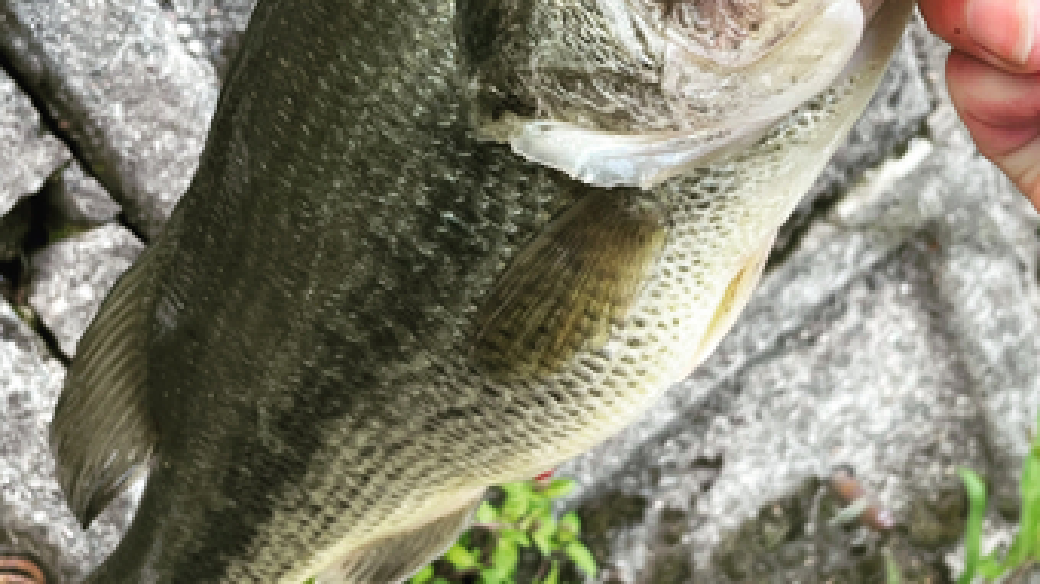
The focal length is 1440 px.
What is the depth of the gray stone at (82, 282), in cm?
35.6
